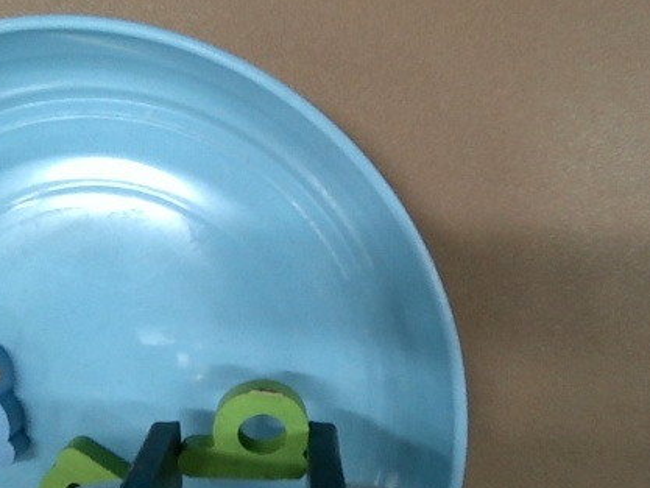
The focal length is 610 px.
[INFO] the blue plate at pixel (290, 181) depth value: 16 cm
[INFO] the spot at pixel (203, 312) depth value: 17 cm
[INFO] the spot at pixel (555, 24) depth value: 17 cm
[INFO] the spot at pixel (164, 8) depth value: 16 cm
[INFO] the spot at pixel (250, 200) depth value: 16 cm
